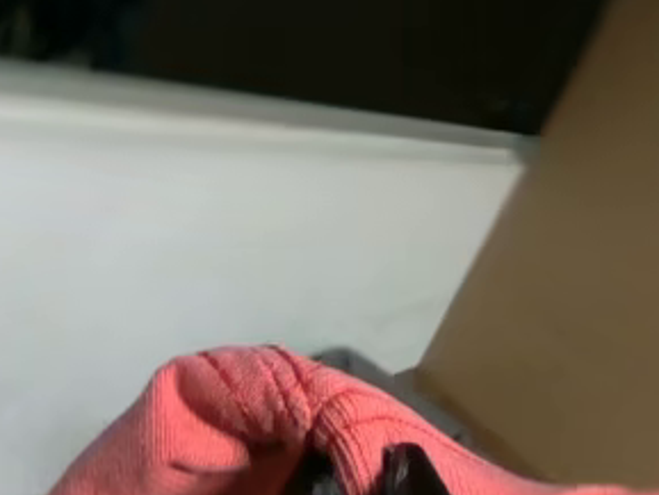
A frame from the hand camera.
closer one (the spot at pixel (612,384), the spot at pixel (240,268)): spot at pixel (240,268)
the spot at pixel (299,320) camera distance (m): 0.821
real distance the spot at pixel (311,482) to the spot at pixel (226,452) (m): 0.020
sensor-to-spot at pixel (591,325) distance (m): 0.983
